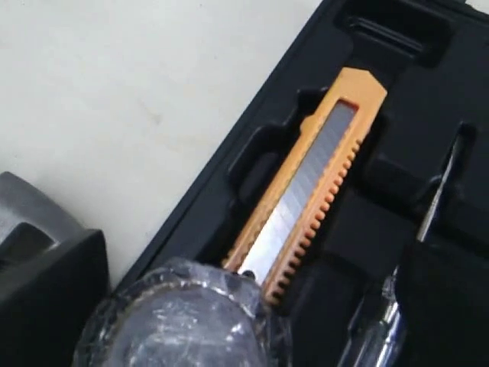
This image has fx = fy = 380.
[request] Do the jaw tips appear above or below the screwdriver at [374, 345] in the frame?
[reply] In the frame, the jaw tips are above the screwdriver at [374, 345].
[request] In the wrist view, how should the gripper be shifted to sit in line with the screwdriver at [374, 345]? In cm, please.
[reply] Needs 4.2 centimetres to the right and 2.7 centimetres down to point at the screwdriver at [374, 345].
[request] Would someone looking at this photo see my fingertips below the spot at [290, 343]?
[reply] No.
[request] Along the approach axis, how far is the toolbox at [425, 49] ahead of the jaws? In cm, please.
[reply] The toolbox at [425, 49]: 10.8 centimetres.
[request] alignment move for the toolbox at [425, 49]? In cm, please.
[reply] 9.5 centimetres to the right and 6.3 centimetres up in the gripper's own frame.
